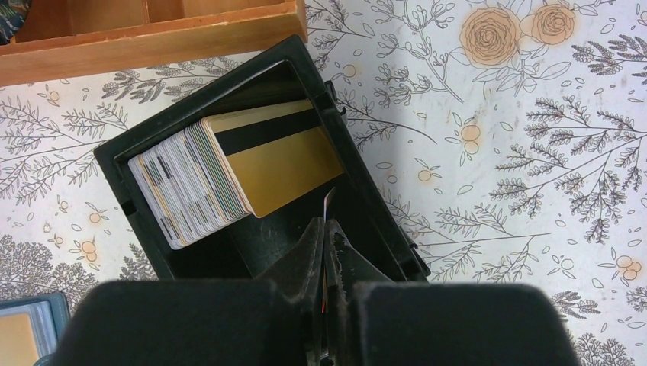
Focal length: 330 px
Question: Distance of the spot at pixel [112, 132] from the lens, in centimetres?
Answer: 24.6 centimetres

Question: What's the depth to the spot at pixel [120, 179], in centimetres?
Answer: 16.5 centimetres

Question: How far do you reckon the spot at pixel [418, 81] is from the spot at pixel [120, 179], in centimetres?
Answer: 19.1 centimetres

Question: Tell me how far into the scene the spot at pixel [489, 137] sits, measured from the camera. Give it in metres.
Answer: 0.225 metres

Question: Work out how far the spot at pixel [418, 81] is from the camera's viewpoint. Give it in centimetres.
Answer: 22.6 centimetres

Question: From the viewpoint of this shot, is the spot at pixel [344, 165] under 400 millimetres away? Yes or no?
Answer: Yes

